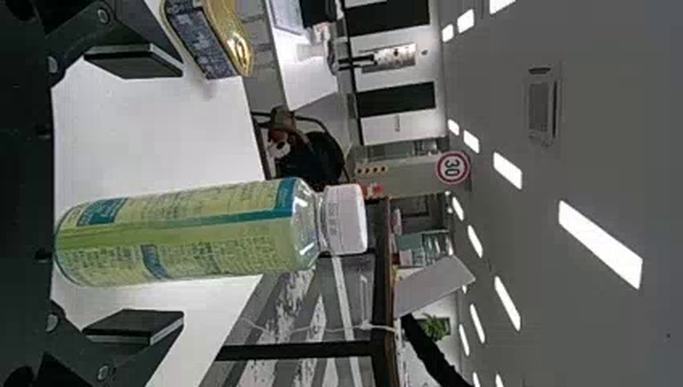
Input: Could you estimate how far the spot at 543,23 is from the camera, in feet? Return JSON.
Output: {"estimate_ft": 11.6}
Input: Which is nearer to the camera, would you say: the white-capped green bottle @ 177,234 or the spot at 659,47? Return JSON.
Output: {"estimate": "white-capped green bottle @ 177,234"}
